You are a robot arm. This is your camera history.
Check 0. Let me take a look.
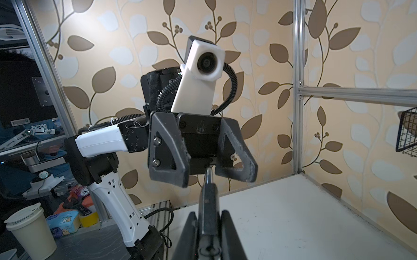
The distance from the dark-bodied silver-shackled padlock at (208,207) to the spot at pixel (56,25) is 32.1 inches.
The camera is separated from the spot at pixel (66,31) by 22.5 inches.
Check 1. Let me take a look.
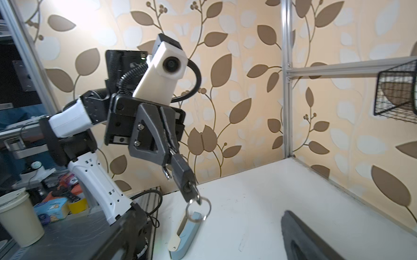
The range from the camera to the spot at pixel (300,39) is 27.5 inches.
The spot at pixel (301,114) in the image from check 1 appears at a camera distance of 30.6 inches.
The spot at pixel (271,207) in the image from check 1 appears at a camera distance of 22.9 inches.
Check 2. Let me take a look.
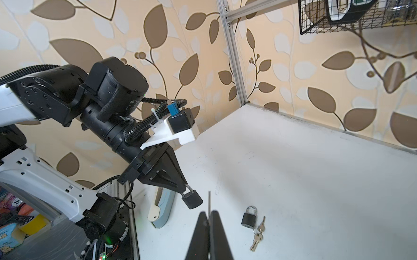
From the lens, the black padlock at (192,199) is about 11.9 inches away.
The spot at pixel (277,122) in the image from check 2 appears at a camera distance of 27.0 inches.
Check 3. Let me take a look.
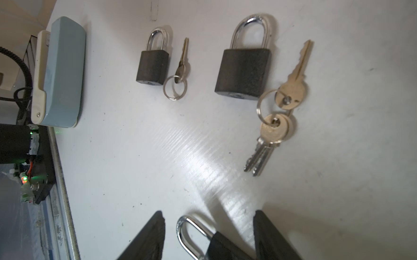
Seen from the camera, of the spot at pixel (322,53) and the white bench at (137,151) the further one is the white bench at (137,151).
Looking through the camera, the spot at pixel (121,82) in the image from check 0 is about 25.5 inches away.
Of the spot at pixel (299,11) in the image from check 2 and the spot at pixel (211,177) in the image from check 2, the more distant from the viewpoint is the spot at pixel (211,177) in the image from check 2.
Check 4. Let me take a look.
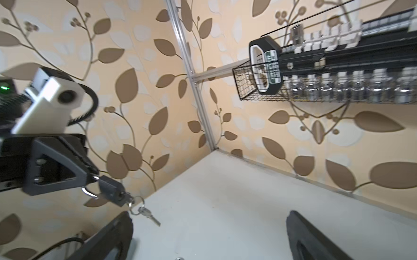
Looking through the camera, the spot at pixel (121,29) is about 27.2 inches away.
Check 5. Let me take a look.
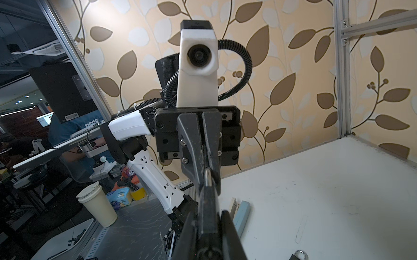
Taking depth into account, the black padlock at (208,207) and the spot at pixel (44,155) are 36.9 inches apart.
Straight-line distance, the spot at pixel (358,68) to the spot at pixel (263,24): 16.3 inches.
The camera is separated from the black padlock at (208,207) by 3.6 inches.
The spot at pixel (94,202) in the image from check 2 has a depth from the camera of 16.8 inches.
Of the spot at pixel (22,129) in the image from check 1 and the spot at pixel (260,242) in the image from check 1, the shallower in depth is the spot at pixel (260,242) in the image from check 1.
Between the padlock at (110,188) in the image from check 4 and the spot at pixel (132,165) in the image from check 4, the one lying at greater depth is the spot at pixel (132,165) in the image from check 4.
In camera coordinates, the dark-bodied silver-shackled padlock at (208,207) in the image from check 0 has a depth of 3.4 inches.
